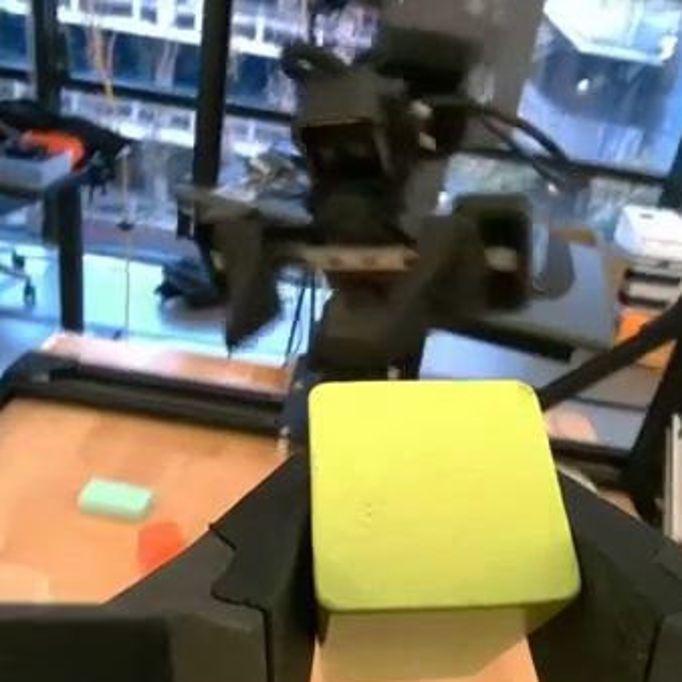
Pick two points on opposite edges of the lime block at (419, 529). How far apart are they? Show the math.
True size ≈ 3.1 cm
Edge pixels: (311, 535), (567, 523)
Size in pixels = √((567 - 311)² + (535 - 523)²) = 256 px
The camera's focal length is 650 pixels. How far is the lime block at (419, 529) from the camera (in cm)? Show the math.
Depth = focal length · true size / size in pixels = 650 · 3.1 / 256 = 7.9 cm
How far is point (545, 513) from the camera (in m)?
0.080
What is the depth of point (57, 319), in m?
2.864
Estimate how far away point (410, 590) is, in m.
0.074
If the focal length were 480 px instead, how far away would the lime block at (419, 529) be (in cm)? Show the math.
Depth = focal length · true size / size in pixels = 480 · 3.1 / 256 = 5.8 cm
